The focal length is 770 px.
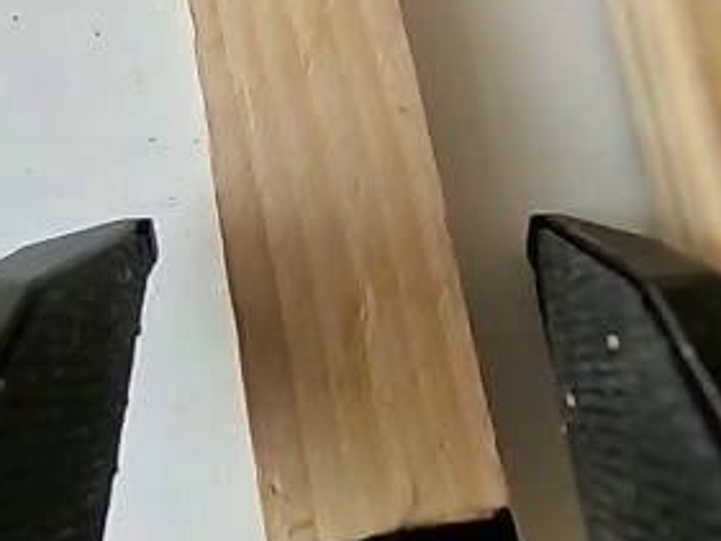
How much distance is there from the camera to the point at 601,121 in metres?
0.11

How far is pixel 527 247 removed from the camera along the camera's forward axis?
108 millimetres

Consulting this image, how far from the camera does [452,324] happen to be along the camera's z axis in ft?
0.31

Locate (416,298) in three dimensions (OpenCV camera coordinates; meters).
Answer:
(0.007, 0.003, 0.096)

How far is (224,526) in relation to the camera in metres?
0.11

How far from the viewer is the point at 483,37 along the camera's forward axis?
0.11 m

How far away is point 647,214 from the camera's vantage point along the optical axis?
0.11 meters

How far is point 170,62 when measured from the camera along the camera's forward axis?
113mm

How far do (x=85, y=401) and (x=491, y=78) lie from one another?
70 mm

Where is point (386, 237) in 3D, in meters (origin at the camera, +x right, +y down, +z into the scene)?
(0.003, -0.004, 0.097)

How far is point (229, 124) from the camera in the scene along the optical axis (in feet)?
0.33

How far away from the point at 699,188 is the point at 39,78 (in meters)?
0.09

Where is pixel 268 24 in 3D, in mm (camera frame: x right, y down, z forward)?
(-12, -33, 101)

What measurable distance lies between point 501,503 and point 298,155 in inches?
1.88

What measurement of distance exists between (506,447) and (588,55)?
0.06 meters

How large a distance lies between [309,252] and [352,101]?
0.067 ft

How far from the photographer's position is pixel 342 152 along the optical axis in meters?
0.10

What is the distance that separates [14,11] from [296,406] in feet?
0.24
